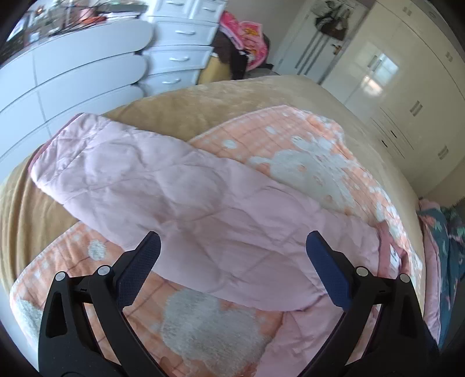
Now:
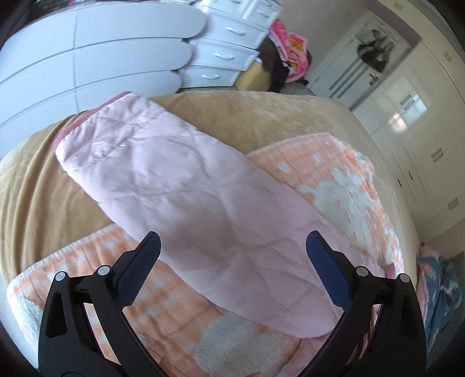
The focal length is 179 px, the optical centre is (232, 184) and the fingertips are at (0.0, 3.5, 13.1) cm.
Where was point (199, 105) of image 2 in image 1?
[146, 109]
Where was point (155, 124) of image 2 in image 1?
[102, 134]
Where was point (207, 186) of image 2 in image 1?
[144, 172]
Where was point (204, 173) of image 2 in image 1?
[141, 162]
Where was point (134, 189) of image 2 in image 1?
[86, 187]
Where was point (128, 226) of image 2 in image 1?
[83, 216]
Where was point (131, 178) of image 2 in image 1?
[84, 179]
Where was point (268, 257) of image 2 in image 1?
[208, 226]
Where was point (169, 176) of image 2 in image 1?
[112, 171]
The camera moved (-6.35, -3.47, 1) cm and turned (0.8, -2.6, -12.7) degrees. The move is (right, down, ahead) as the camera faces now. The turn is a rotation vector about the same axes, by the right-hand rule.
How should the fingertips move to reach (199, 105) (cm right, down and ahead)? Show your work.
In image 1: (146, 109)
Lens distortion: too large to triangulate
Estimated depth ≈ 31.1 cm
Right of the camera ≈ -6.1 cm
Down from the camera ≈ -15.1 cm
From the fingertips = (right, down, depth) - fingertips = (-6.1, -15.1, 31.1) - (0.0, 3.5, 13.1) = (-6.1, -18.6, 18.0) cm
Between the fingers? no
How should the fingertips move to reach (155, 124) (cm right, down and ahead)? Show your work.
In image 1: (102, 134)
Lens distortion: too large to triangulate
Estimated depth ≈ 20.9 cm
Right of the camera ≈ -10.0 cm
Down from the camera ≈ -7.8 cm
From the fingertips = (right, down, depth) - fingertips = (-10.0, -7.8, 20.9) - (0.0, 3.5, 13.1) = (-10.0, -11.3, 7.8) cm
Between the fingers? no
